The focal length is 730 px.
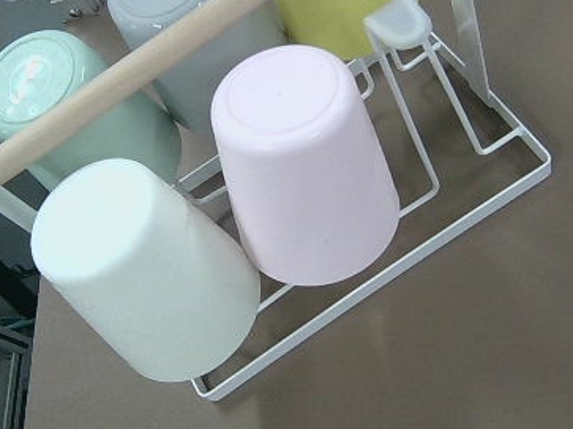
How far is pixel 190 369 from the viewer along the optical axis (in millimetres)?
316

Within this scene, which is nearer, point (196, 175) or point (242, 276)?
point (242, 276)

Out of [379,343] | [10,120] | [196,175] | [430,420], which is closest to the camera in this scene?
[10,120]

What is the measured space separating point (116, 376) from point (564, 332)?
248 mm

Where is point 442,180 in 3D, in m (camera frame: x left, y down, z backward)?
(-0.088, -0.019, -0.415)

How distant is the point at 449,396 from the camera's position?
14.42 inches

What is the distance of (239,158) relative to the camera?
273 millimetres

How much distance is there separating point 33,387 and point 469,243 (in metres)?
0.270

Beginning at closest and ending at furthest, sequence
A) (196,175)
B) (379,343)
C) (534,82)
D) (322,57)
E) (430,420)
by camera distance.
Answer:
(322,57) < (430,420) < (379,343) < (534,82) < (196,175)

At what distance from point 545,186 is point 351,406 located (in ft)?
0.512

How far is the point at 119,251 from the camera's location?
267mm

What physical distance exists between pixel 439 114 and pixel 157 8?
0.191m

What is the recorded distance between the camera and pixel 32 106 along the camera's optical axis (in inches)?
12.29

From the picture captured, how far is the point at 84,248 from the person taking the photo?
27.1cm

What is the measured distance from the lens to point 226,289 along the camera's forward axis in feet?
1.011

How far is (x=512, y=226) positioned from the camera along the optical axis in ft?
1.284

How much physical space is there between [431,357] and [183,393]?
5.48 inches

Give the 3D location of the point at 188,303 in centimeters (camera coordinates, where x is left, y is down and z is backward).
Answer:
(3.9, 3.6, -29.3)

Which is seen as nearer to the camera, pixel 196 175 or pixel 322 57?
pixel 322 57

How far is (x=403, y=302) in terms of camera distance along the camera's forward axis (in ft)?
1.292

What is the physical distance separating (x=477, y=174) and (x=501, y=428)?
0.451 ft

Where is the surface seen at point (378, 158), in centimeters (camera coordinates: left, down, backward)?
(-3.7, -2.3, -30.0)

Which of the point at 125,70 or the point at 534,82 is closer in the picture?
the point at 125,70
